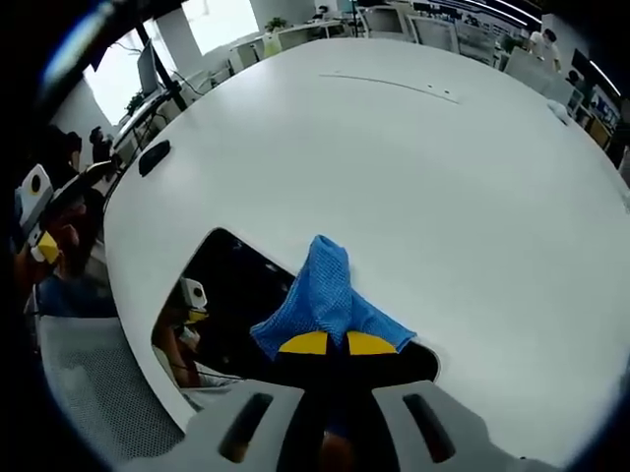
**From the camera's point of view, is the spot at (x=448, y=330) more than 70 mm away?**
Yes.

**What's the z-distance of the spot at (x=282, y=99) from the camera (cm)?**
That's 31.5 cm.

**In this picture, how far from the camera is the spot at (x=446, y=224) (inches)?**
Its depth is about 6.1 in.

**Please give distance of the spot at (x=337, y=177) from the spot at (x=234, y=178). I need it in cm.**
Around 12.4 cm, point to point.

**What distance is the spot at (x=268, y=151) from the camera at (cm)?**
I'd estimate 23.7 cm.

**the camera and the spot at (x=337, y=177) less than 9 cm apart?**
No.

